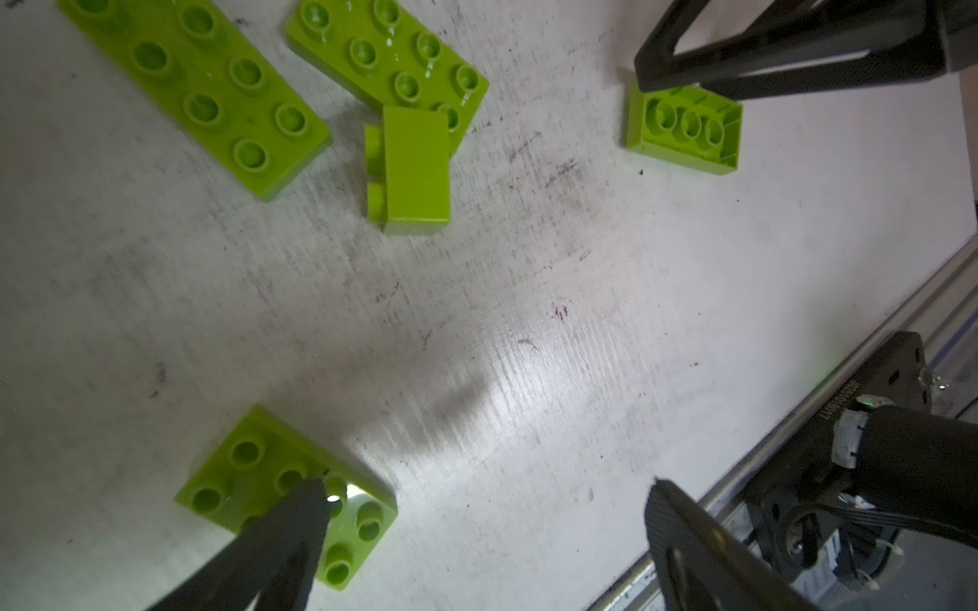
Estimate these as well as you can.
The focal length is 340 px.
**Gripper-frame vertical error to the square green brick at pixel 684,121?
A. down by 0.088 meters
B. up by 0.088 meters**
B.

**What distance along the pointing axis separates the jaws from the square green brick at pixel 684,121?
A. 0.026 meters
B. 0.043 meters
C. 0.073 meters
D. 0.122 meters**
D.

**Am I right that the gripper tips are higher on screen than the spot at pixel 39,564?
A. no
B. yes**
B.

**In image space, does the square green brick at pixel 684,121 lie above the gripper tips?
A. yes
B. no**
A.

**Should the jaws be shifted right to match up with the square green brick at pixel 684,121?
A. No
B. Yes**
B.

